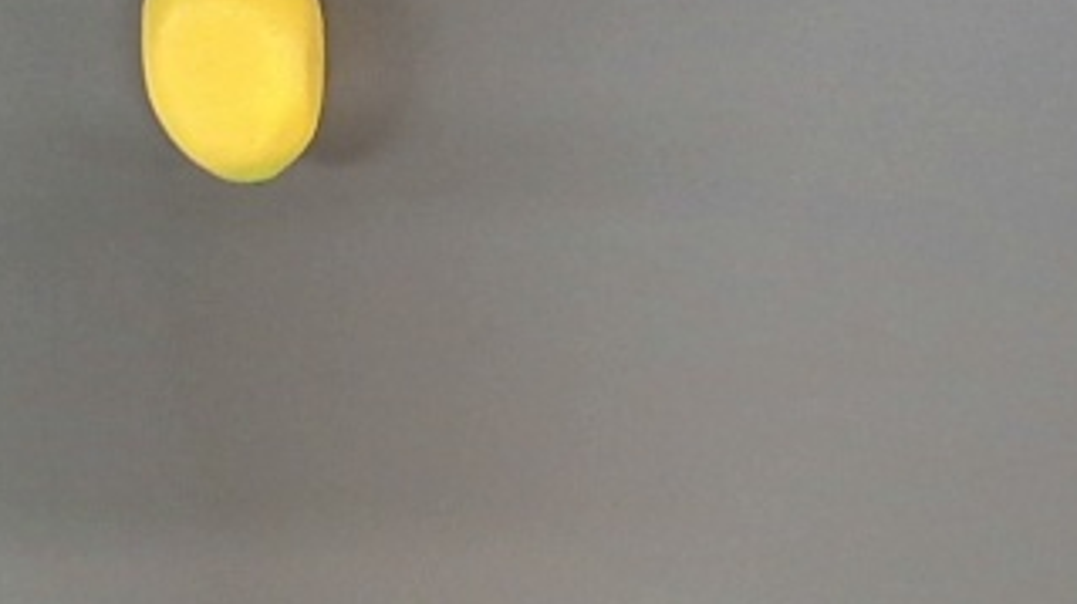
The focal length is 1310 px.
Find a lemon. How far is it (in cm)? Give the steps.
Pixel: (231, 5)
Opposite edges: (143, 50), (322, 50)
Size in pixels = 322 - 143 = 179 px
Real size ≈ 6.1 cm
Depth = focal length * real size / size in pixels = 1310 * 6.1 / 179 = 44.6 cm
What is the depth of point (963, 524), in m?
0.551
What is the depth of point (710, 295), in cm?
51.7
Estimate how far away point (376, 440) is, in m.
0.546
